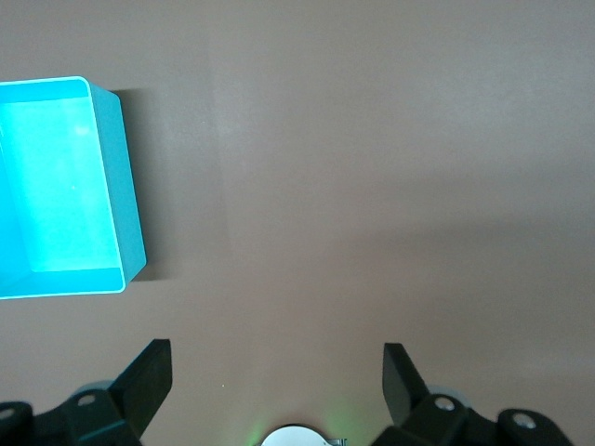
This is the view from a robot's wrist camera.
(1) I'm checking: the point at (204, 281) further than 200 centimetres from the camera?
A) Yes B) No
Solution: B)
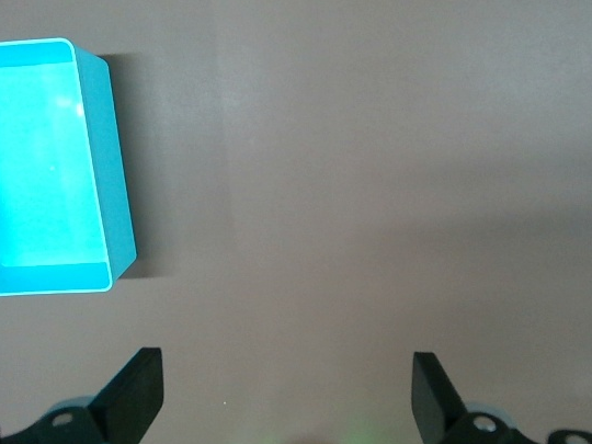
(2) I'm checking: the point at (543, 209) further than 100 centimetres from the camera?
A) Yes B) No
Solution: B)
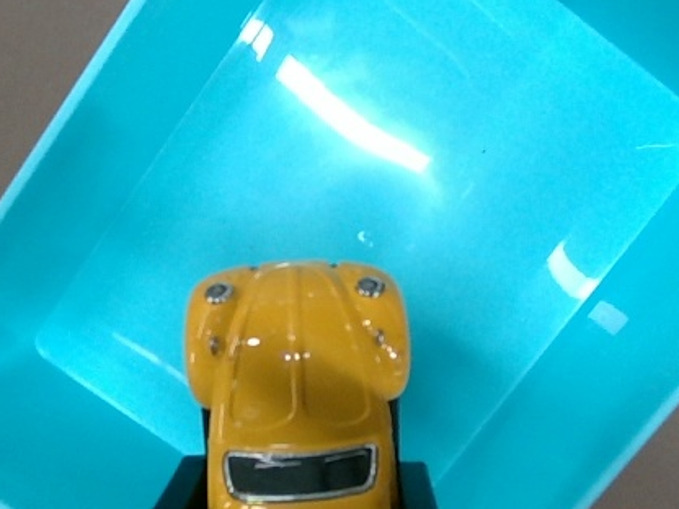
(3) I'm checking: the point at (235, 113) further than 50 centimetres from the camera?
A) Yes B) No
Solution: B)
